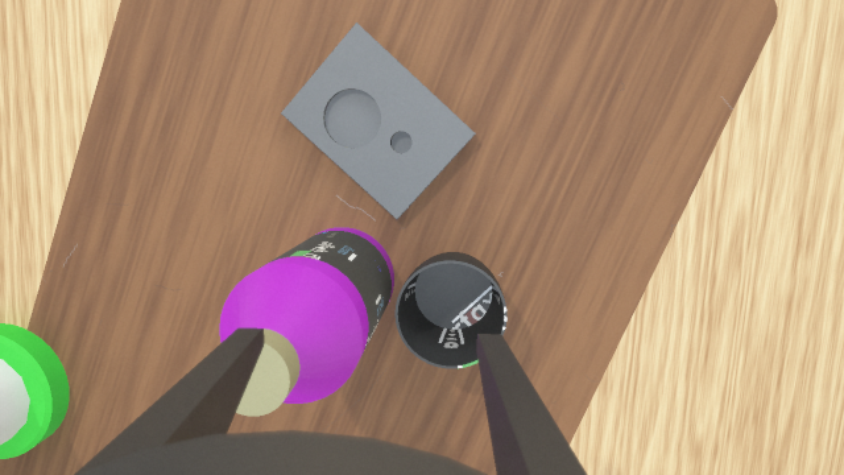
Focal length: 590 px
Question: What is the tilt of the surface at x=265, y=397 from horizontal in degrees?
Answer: 0

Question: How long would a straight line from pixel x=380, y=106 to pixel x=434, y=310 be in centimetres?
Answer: 13.0

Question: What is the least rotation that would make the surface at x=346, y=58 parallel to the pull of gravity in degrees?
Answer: 90

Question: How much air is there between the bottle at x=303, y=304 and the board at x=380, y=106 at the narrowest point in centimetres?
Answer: 2.0

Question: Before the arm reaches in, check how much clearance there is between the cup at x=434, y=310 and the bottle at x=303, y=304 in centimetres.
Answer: 0.7

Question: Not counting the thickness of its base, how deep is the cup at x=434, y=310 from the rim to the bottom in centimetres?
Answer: 5.1

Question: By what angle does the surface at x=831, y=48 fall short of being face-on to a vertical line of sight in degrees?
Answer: 0

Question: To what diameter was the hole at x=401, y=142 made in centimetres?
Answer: 1.3

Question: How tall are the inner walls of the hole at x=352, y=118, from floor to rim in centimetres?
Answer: 0.5

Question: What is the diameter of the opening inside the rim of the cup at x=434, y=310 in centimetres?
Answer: 5.8

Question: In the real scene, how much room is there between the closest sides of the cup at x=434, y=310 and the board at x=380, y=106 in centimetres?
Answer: 3.0

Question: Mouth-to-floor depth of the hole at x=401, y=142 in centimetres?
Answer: 0.6

